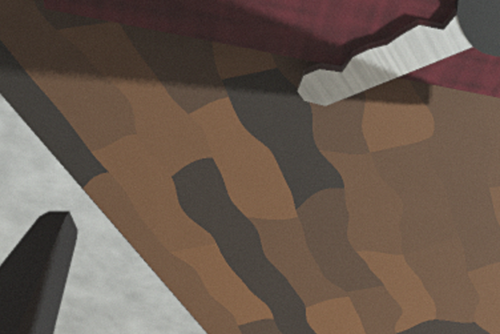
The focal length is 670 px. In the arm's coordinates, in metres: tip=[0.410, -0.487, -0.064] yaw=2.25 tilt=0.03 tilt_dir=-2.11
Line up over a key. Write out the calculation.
Key: pixel (478, 21)
Where the gripper would land: (327, 117)
Gap right in the image ≈ 0.027 m
Gap up in the image ≈ 0.028 m
Image right, in the arm's axes = (cos(yaw), sin(yaw)) = (cos(2.25), sin(2.25)) = (-0.628, 0.778)
Image up, in the arm's axes = (-sin(yaw), cos(yaw)) = (-0.778, -0.628)
Move = gap right × image right + gap up × image up = 0.027 × (-0.628, 0.778) + 0.028 × (-0.778, -0.628) = (-0.039, 0.003) m
Goal = tip + move = (0.410, -0.487) + (-0.039, 0.003) = (0.371, -0.484) m
Distance to move = √((-0.039)² + 0.003²) = 0.039 m
Lined up already (within 0.02 m)? 0.039 ≥ 0.02, so no
